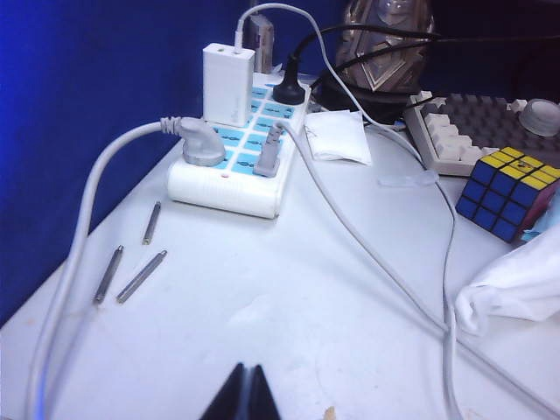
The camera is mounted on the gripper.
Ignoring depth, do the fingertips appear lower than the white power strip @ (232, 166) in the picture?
yes

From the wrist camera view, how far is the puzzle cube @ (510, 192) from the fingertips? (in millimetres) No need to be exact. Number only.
314

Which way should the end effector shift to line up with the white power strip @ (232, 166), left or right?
left

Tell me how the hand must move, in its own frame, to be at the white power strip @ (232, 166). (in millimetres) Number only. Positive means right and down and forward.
-40, 50, 245

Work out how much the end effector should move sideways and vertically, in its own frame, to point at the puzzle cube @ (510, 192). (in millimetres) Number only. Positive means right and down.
194, 70

